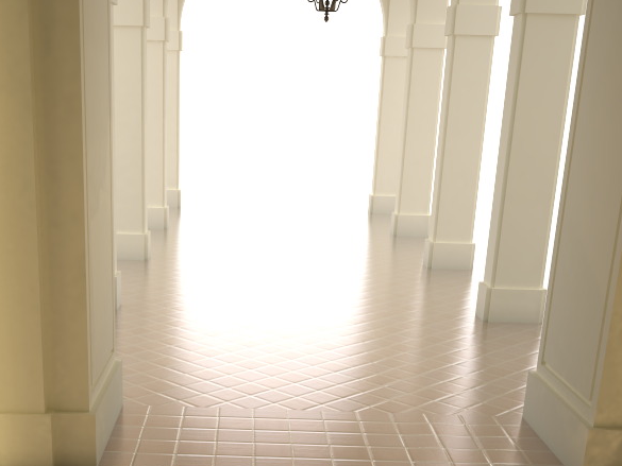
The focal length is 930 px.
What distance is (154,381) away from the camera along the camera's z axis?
8665mm

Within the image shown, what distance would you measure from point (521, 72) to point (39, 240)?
702 centimetres

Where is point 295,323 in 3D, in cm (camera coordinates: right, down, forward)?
(-19, 109, 1134)

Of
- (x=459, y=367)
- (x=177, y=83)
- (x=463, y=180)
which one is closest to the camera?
(x=459, y=367)

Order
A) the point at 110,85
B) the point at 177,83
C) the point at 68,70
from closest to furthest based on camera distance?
the point at 68,70, the point at 110,85, the point at 177,83

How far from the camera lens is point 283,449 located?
7055 mm

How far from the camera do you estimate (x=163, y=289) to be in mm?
13057

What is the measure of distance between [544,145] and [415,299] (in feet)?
8.87

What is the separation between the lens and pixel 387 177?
76.1 ft

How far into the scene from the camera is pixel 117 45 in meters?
14.9

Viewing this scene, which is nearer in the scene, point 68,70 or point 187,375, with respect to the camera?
point 68,70

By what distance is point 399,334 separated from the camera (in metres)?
11.0

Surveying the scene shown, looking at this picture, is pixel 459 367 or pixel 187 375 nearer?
pixel 187 375

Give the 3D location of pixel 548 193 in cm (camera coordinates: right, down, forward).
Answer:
(283, -43, 1176)

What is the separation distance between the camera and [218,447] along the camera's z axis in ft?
23.0

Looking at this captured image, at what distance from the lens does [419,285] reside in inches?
559

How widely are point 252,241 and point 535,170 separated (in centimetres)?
733

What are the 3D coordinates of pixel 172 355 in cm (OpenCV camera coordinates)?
(-144, 126, 963)

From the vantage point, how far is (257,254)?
1645 centimetres

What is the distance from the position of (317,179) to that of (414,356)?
896 inches

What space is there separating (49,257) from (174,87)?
1675 cm

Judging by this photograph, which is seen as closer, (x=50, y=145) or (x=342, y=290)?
(x=50, y=145)

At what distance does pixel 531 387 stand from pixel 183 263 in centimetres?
823
